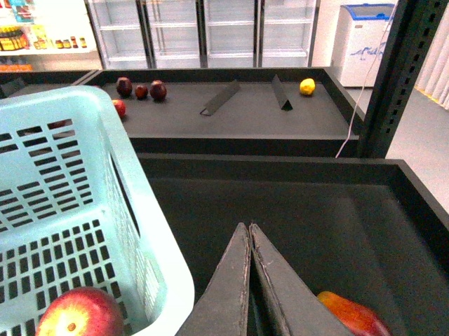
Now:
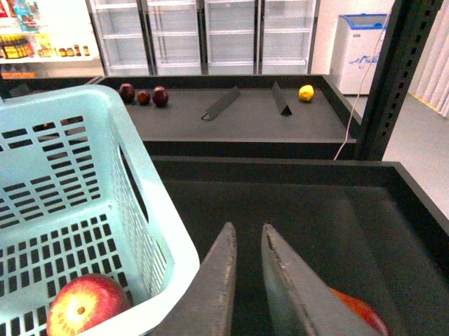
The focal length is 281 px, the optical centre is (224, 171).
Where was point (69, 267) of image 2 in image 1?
[60, 276]
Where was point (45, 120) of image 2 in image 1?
[30, 123]
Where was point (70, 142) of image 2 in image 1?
[59, 146]
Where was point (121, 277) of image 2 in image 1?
[114, 287]
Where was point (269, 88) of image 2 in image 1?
[269, 81]
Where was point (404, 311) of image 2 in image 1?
[408, 317]
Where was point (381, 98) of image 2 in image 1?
[385, 94]
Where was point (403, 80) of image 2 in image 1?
[409, 76]
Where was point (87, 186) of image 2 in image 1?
[78, 191]
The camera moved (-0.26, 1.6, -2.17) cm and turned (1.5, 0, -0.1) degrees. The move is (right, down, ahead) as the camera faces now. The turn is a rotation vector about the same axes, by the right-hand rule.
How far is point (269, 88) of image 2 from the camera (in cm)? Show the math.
Match in image 1: (269, 81)
Lens distortion: small
Without the rotation = (269, 81) rotated by (-1.5, 0, 0.1) degrees = (269, 89)
Shift in y = 89 − 88 = 1 px, too small to triangulate
Depth by eye ≈ 147.4 cm
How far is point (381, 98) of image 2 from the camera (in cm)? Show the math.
Match in image 1: (385, 94)
Lens distortion: small
Without the rotation = (385, 94) rotated by (-1.5, 0, 0.1) degrees = (384, 102)
Shift in y = 102 − 98 = 4 px, too small to triangulate
Depth by eye ≈ 72.4 cm
